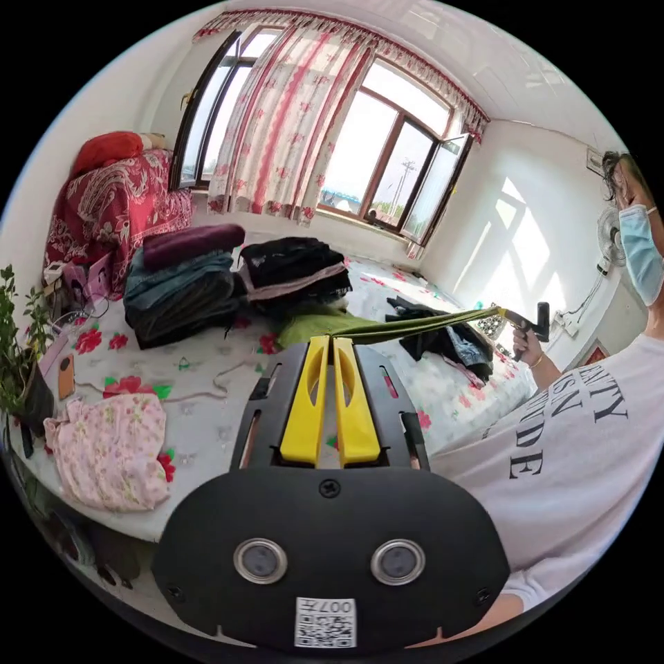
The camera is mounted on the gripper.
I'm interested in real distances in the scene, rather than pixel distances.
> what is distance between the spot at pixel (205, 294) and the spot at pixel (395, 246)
262.7 centimetres
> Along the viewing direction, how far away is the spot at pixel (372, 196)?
221.6 centimetres
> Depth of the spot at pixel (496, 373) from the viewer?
132.2 centimetres
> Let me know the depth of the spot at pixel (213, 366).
62.4 centimetres
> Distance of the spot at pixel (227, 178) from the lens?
131.5 centimetres
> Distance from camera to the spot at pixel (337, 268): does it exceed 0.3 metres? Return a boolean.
True
